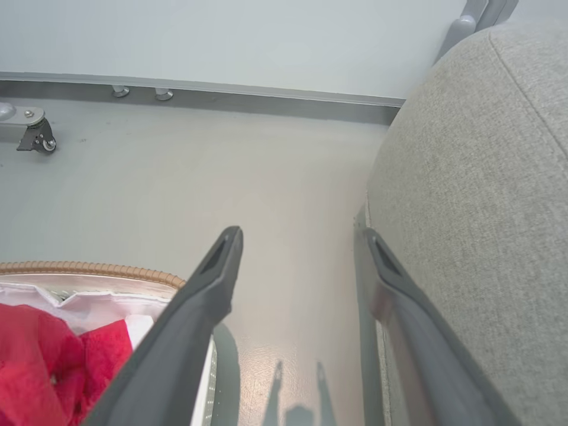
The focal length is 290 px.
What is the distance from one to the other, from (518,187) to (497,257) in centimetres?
3.9

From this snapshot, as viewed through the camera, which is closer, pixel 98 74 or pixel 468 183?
pixel 468 183

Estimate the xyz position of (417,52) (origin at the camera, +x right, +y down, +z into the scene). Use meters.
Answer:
(0.217, -0.261, 0.459)

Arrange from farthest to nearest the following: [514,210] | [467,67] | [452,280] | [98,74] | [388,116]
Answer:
1. [388,116]
2. [98,74]
3. [467,67]
4. [452,280]
5. [514,210]

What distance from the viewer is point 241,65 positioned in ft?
1.646

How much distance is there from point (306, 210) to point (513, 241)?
34.6 cm

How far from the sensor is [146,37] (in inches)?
18.54

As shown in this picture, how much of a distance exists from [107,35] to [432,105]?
52.0 centimetres

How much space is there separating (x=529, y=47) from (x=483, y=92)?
0.144 feet

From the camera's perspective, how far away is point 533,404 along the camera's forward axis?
0.114 meters

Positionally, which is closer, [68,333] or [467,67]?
[467,67]

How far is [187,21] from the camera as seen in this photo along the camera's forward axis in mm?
445

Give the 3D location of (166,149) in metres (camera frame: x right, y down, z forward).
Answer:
(-0.218, -0.118, 0.542)

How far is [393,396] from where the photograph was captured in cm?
23.6

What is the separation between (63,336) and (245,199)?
300mm

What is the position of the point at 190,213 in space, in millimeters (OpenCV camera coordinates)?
(-149, 1, 468)

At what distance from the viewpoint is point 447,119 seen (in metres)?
0.208

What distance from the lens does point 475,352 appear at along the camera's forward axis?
0.144m

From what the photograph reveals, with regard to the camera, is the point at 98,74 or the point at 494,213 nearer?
the point at 494,213

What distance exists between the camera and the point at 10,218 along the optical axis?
0.454m

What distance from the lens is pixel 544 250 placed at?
0.422ft

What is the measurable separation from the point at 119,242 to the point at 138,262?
5.0 centimetres

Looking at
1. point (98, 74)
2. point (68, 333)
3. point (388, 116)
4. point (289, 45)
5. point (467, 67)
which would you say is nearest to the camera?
point (467, 67)
